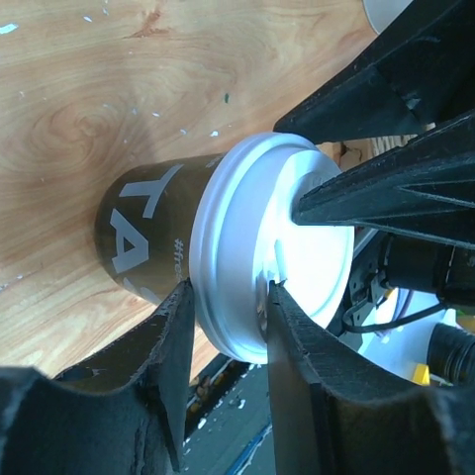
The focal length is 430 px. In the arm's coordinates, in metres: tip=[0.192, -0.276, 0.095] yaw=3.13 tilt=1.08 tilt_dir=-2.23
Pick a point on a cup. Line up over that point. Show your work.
Cup: pixel (178, 237)
Where the gripper would land: (137, 272)
Offset right in the picture ≈ -0.003 m
Offset up in the picture ≈ 0.018 m
Picture right, in the arm's axes = (cos(yaw), sin(yaw)) = (cos(3.13), sin(3.13)) = (-1.000, 0.012)
Picture up, in the arm's axes = (-sin(yaw), cos(yaw)) = (-0.012, -1.000)
Move = offset right * picture right + offset up * picture up = -0.003 * (-1.000, 0.012) + 0.018 * (-0.012, -1.000) = (0.003, -0.018) m
Goal = tip + move = (0.192, -0.276) + (0.003, -0.018) = (0.195, -0.294) m
Distance to move = sqrt(0.003^2 + (-0.018)^2) = 0.018 m
Lined up before the move (within 0.02 m)? 0.018 < 0.02, so yes
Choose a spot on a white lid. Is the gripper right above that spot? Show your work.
White lid: pixel (245, 232)
Where the gripper would land: (137, 272)
Offset right in the picture ≈ -0.005 m, ignoring height (the point only appears right of the landing spot because of the viewpoint)
Offset up in the picture ≈ 0.022 m
Picture right, in the arm's axes = (cos(yaw), sin(yaw)) = (cos(3.13), sin(3.13)) = (-1.000, 0.012)
Picture up, in the arm's axes = (-sin(yaw), cos(yaw)) = (-0.012, -1.000)
Move = offset right * picture right + offset up * picture up = -0.005 * (-1.000, 0.012) + 0.022 * (-0.012, -1.000) = (0.005, -0.022) m
Goal = tip + move = (0.192, -0.276) + (0.005, -0.022) = (0.197, -0.298) m
Distance to move = sqrt(0.005^2 + (-0.022)^2) = 0.023 m
Lined up (within 0.02 m)? 0.023 >= 0.02, so no
